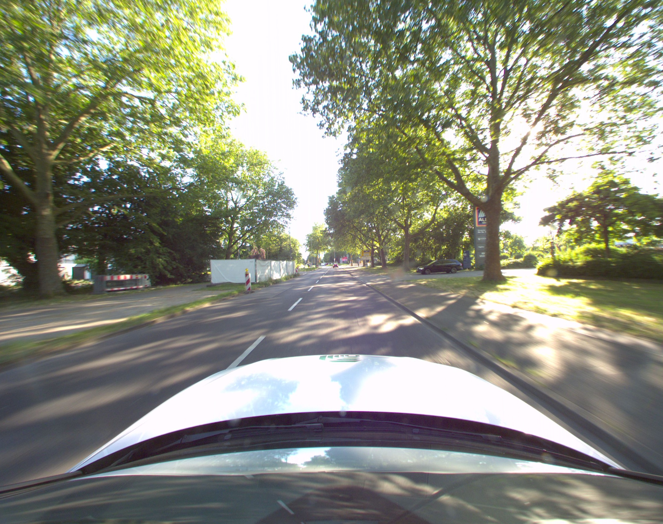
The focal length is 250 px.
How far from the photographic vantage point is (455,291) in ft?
39.8

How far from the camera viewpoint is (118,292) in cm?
1546

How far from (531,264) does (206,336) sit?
33.4 metres

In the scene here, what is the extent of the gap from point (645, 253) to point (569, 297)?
34.7 feet

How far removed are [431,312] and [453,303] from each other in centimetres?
171

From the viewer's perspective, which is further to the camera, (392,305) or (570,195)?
(570,195)

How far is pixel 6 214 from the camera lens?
48.9 feet

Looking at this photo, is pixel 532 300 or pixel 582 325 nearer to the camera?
pixel 582 325

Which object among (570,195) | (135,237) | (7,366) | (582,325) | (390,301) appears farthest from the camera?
(135,237)

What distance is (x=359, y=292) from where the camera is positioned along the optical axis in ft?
46.9

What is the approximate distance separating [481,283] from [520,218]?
65.1 ft

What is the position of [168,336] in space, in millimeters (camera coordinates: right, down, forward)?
(-4273, 1911, 6321)

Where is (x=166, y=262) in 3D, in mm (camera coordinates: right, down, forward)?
(-13722, 125, 20054)

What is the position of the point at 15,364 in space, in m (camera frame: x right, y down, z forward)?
(-5.64, 1.81, 4.37)

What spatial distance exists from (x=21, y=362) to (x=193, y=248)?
72.6ft

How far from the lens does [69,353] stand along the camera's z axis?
498cm

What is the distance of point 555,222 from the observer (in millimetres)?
18333

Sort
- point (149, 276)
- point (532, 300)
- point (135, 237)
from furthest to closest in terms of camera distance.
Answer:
point (135, 237) → point (149, 276) → point (532, 300)

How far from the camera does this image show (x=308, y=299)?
11874 mm

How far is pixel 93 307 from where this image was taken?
11194 millimetres

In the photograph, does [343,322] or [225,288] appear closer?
[343,322]

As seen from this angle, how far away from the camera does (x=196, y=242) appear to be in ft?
78.1

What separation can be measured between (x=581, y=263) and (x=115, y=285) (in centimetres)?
3001
